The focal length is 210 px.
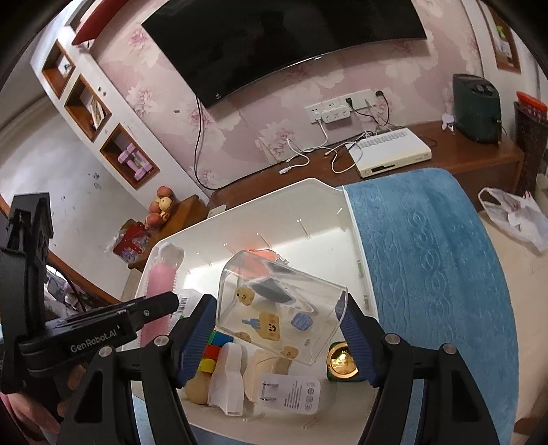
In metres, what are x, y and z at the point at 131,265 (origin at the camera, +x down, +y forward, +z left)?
(0.135, 1.008, 0.840)

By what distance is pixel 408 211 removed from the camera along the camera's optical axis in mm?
231

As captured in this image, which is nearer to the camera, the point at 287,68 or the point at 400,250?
the point at 400,250

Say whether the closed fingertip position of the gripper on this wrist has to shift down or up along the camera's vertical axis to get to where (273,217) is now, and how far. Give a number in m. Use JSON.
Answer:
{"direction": "up", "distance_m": 0.067}

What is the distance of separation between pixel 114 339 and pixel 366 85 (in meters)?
1.07

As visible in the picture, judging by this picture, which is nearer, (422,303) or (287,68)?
(422,303)

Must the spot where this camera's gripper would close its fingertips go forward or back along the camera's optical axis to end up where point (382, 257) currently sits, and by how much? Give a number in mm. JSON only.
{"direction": "forward", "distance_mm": 89}

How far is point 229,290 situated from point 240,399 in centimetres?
15.6

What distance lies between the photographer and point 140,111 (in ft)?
2.60

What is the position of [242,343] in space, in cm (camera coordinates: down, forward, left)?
(12.2, 23.1, 4.1)

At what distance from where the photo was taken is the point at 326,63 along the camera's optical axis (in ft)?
2.08

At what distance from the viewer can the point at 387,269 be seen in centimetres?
20.6

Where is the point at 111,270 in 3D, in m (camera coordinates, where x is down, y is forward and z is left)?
(0.296, 1.687, 1.719)

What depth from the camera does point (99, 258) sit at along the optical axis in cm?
158.1

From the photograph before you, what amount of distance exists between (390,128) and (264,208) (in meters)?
0.95

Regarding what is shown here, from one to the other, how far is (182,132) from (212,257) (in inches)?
36.44

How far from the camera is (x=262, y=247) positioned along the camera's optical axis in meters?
0.30

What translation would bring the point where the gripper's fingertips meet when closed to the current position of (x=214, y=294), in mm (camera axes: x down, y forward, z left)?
(43, 174, 96)

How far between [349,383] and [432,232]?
0.614ft

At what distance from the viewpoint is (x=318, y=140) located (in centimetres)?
94.9

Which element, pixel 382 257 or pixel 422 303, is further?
pixel 382 257

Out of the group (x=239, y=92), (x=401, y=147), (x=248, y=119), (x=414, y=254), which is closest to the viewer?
(x=414, y=254)

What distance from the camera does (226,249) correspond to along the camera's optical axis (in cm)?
31.5

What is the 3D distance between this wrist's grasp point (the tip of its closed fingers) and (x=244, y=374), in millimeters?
123

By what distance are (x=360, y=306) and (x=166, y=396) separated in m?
0.20

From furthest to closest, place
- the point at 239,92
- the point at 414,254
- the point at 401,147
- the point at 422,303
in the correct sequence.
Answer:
the point at 239,92, the point at 401,147, the point at 414,254, the point at 422,303

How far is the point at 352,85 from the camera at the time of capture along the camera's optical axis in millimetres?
700
